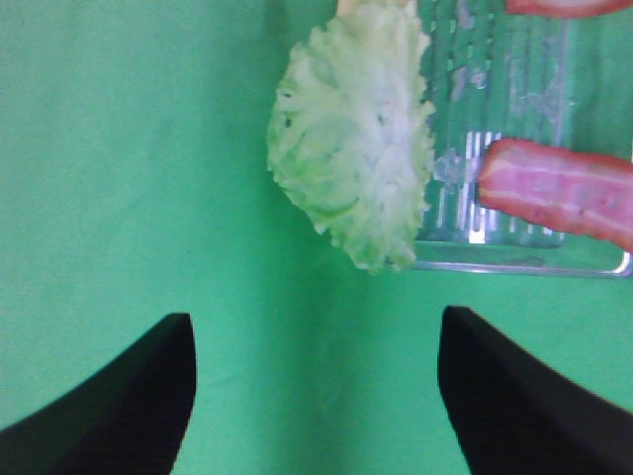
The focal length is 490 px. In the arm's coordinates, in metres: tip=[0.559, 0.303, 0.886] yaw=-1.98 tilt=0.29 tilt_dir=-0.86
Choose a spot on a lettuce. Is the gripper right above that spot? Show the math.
Lettuce: at (350, 141)
Where the gripper would land: (275, 245)
Gap right in the image ~ 0.028 m
Gap up in the image ~ 0.054 m
Image right, in the arm's axes = (cos(yaw), sin(yaw)) = (cos(-1.98), sin(-1.98)) = (-0.398, -0.917)
Image up, in the arm's axes = (-sin(yaw), cos(yaw)) = (0.917, -0.398)
Move = gap right * image right + gap up * image up = 0.028 * (-0.398, -0.917) + 0.054 * (0.917, -0.398) = (0.038, -0.047) m
Target = tip + move = (0.559, 0.303) + (0.038, -0.047) = (0.597, 0.256) m
Length of the move = sqrt(0.038**2 + (-0.047)**2) = 0.060 m
Lined up (within 0.02 m)? 0.060 >= 0.02, so no
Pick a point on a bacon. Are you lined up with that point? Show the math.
Bacon: at (564, 190)
Where the gripper would land: (275, 245)
Gap right in the image ~ 0.155 m
Gap up in the image ~ 0.032 m
Image right, in the arm's axes = (cos(yaw), sin(yaw)) = (cos(-1.98), sin(-1.98)) = (-0.398, -0.917)
Image up, in the arm's axes = (-sin(yaw), cos(yaw)) = (0.917, -0.398)
Move = gap right * image right + gap up * image up = 0.155 * (-0.398, -0.917) + 0.032 * (0.917, -0.398) = (-0.032, -0.155) m
Target = tip + move = (0.559, 0.303) + (-0.032, -0.155) = (0.527, 0.148) m
Length of the move = sqrt((-0.032)**2 + (-0.155)**2) = 0.158 m
Lined up (within 0.02 m)? 0.158 >= 0.02, so no
